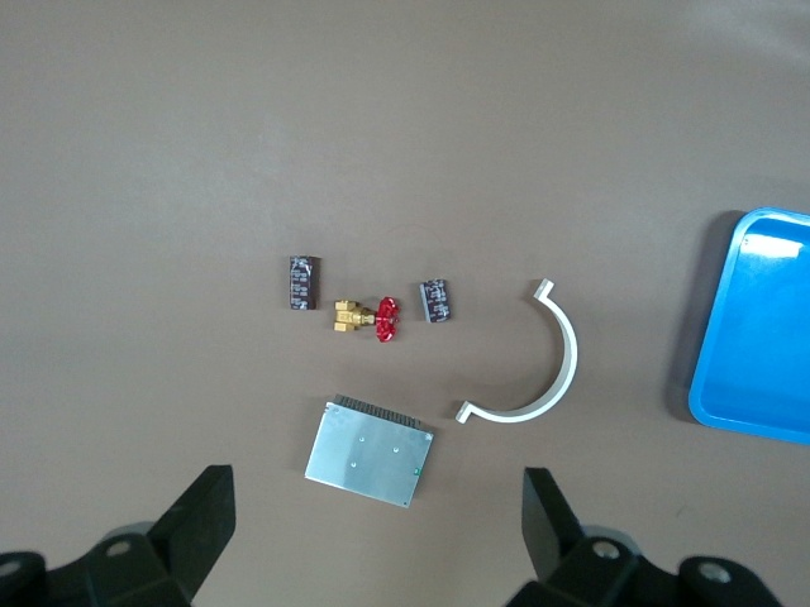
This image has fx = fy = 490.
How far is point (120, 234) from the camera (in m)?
0.577
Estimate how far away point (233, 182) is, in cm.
57.1
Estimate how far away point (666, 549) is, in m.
0.634
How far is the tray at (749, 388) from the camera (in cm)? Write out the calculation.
True size ≈ 26.1 cm
Edges: (749, 213), (749, 433)
Size in the image = 433 - 213 = 220 px
Depth = focal length × true size / size in the image = 490 × 26.1 / 220 = 58.1 cm
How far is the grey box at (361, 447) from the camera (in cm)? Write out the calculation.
True size ≈ 12.9 cm
Edges: (318, 434), (423, 467)
Size in the image = √((423 - 318)² + (467 - 434)²) = 110 px
Depth = focal length × true size / size in the image = 490 × 12.9 / 110 = 57.5 cm
